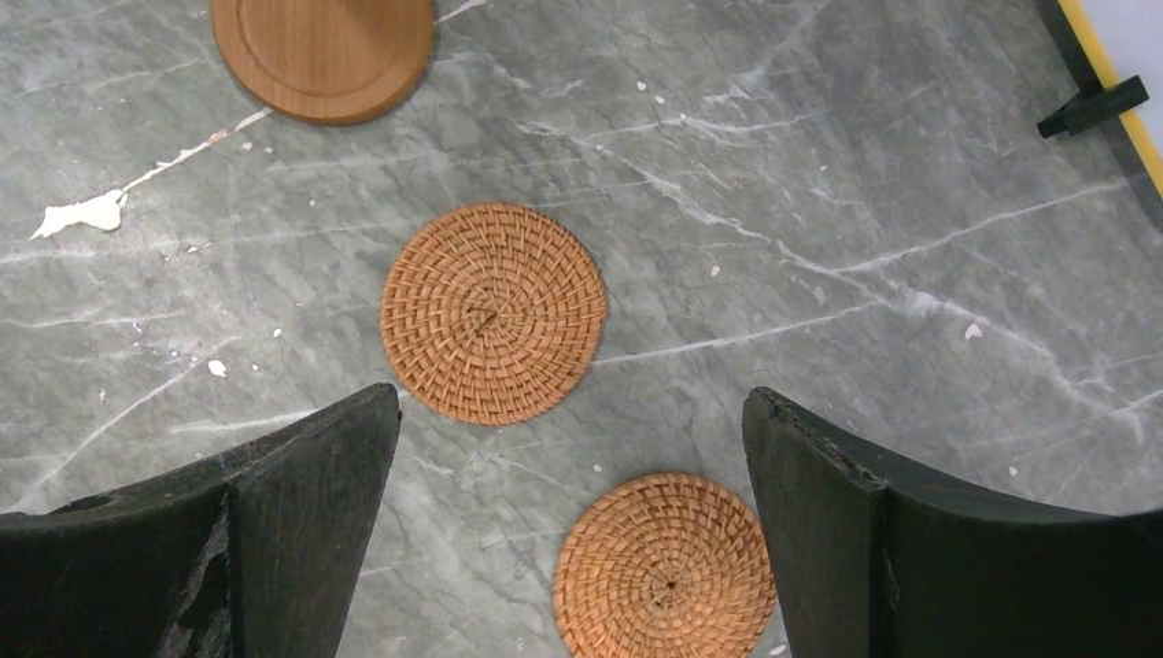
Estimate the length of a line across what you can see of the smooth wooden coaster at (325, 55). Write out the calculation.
Actual size ~ 8.3 cm
Opposite edges: (225, 62), (427, 62)
Size in pixels = 427 - 225 = 202 px
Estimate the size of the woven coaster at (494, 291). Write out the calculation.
Actual size ~ 10.0 cm
Opposite edges: (429, 406), (553, 221)
Size in pixels = sqrt((553 - 429)**2 + (406 - 221)**2) = 223 px
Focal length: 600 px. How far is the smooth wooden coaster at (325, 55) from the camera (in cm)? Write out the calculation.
Depth = focal length * actual size / size in pixels = 600 * 8.3 / 202 = 24.7 cm
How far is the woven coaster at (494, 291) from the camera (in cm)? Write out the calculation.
Depth = focal length * actual size / size in pixels = 600 * 10.0 / 223 = 26.9 cm
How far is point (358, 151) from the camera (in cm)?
26.1
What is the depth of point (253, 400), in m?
0.26
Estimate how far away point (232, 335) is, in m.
0.26
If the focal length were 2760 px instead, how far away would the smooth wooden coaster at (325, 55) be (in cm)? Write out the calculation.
Depth = focal length * actual size / size in pixels = 2760 * 8.3 / 202 = 113.4 cm
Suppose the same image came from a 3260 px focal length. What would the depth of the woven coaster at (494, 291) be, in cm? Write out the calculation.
Depth = focal length * actual size / size in pixels = 3260 * 10.0 / 223 = 146.2 cm
